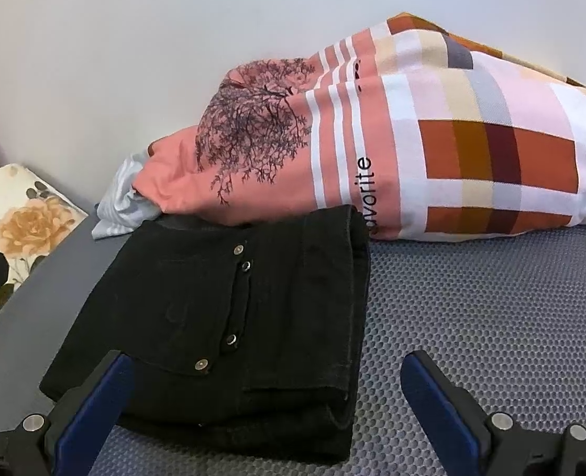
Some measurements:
[request] Quick one: depth of the point at x=207, y=95? Use inches.
[reply] 17.9
[request] Compute the norm of the vector from the point at x=262, y=126 to the point at x=120, y=306. Use inches.
[reply] 9.0
[request] What is the depth value of the point at x=120, y=306? Use inches.
[reply] 10.4
[request] The point at x=423, y=108 and the point at x=108, y=457: which of them is farther from the lens?
[reply] point at x=423, y=108
[request] Please determine how far apart the point at x=99, y=81 and the point at x=108, y=457 are. Use inches.
[reply] 23.2
[request] what depth is the point at x=99, y=81 at
Use inches.
[reply] 18.4
[request] Give me the direct distance from the point at x=207, y=95 to the point at x=423, y=108. Use inches.
[reply] 13.3
[request] Could you estimate how far the point at x=393, y=436 is from the camera? Use inches.
[reply] 6.5
